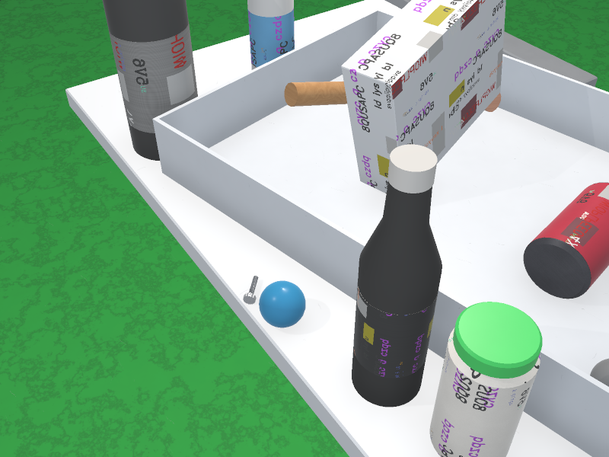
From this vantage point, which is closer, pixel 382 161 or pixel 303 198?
pixel 382 161

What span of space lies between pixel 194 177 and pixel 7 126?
2072 millimetres

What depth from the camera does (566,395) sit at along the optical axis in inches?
20.13

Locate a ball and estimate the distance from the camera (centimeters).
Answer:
[282,304], 59.6 centimeters

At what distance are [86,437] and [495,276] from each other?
1205mm

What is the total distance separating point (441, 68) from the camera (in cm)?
66.3

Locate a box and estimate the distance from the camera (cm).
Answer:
[423,80], 64.5 cm

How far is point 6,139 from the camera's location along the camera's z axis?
8.119ft

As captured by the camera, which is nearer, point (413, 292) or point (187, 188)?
point (413, 292)

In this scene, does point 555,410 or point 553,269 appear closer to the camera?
point 555,410

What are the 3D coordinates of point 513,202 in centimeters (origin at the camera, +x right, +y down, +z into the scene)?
(23.3, -2.8, 75.3)

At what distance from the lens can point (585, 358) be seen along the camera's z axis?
0.592 metres

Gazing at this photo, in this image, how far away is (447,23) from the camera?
2.118ft

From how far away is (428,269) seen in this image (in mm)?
468

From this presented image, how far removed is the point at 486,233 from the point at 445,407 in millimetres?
277

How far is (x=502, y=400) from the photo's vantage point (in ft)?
1.468

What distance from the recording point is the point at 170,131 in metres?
0.740

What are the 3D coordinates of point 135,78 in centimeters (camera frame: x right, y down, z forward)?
(-18.7, -16.7, 75.0)

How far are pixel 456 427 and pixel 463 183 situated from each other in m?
0.362
